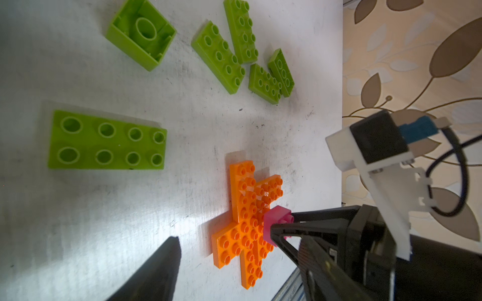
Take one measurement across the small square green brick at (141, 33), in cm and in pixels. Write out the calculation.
Actual span ≈ 3.6 cm
Edge pixels: (126, 53), (158, 11)
Apparent span = √((158 - 126)² + (53 - 11)²) = 53 px
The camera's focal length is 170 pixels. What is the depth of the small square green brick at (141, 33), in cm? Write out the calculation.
Distance = focal length × actual span / apparent span = 170 × 3.6 / 53 = 11.5 cm
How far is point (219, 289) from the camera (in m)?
0.194
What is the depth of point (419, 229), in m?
0.533
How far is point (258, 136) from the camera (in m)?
0.241
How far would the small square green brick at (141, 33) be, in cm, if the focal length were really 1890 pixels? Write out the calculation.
Distance = focal length × actual span / apparent span = 1890 × 3.6 / 53 = 128.4 cm
